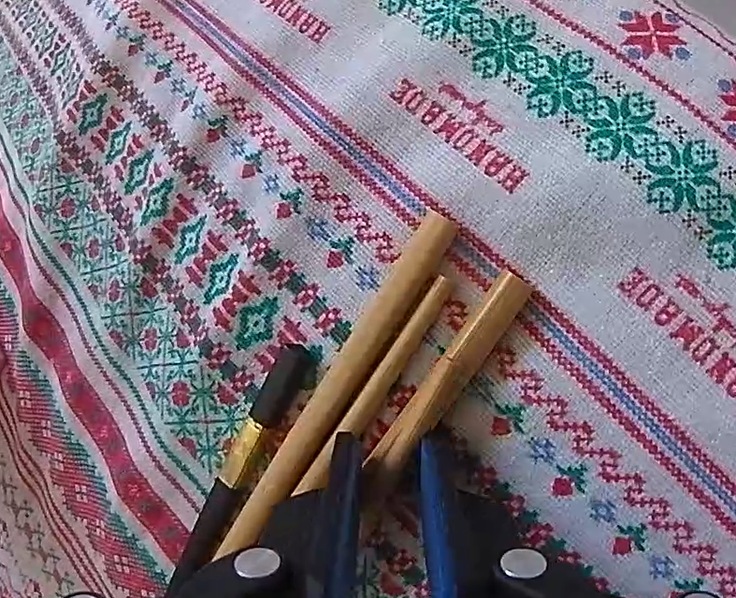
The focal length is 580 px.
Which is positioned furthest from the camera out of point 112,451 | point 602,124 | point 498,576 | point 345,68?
point 112,451

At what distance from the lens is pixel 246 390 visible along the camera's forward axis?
148mm

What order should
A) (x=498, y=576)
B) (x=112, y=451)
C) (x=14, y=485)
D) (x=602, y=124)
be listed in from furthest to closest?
1. (x=14, y=485)
2. (x=112, y=451)
3. (x=602, y=124)
4. (x=498, y=576)

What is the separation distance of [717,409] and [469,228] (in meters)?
0.066

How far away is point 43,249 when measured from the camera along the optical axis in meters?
0.184

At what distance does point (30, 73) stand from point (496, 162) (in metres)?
0.209

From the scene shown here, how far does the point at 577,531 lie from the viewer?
11.0 centimetres

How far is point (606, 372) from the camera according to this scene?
4.37 inches

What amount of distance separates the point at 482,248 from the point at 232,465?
82mm

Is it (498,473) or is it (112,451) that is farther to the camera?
(112,451)

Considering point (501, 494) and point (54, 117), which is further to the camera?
point (54, 117)

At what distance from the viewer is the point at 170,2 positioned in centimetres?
17.2

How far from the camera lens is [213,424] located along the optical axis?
0.492ft

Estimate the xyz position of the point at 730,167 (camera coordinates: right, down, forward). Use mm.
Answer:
(75, -28, 101)

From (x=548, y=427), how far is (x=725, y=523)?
0.045 m

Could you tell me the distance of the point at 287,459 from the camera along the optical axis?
0.132 m

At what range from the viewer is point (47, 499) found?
179 mm

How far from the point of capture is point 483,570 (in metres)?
0.076

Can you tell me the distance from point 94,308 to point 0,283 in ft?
0.220

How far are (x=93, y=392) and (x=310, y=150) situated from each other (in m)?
0.105

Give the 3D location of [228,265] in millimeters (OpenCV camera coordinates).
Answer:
(-38, -9, 152)

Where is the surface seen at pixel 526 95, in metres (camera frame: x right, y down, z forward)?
(0.035, -0.046, 0.122)
